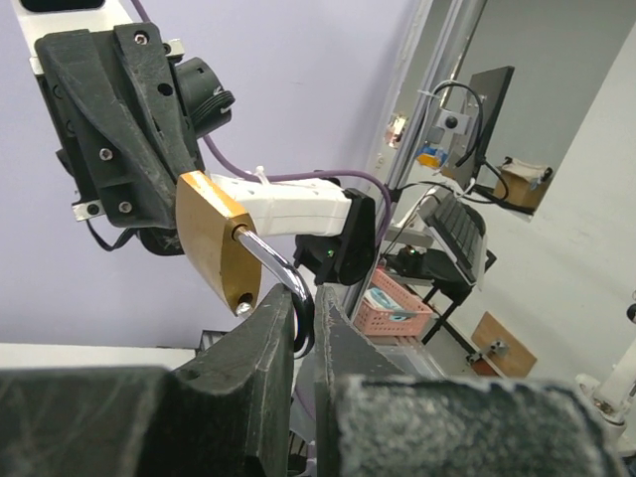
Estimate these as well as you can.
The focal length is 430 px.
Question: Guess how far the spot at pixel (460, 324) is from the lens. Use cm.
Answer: 298.1 centimeters

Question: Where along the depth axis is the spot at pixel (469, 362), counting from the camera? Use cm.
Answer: 278.5 centimeters

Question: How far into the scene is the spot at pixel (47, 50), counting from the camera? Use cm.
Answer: 21.0 centimeters

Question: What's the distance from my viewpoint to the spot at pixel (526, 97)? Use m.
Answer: 2.788 meters

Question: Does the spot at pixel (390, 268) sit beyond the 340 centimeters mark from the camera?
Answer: nope

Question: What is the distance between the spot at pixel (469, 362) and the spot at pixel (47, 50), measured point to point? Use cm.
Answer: 294.8 centimeters

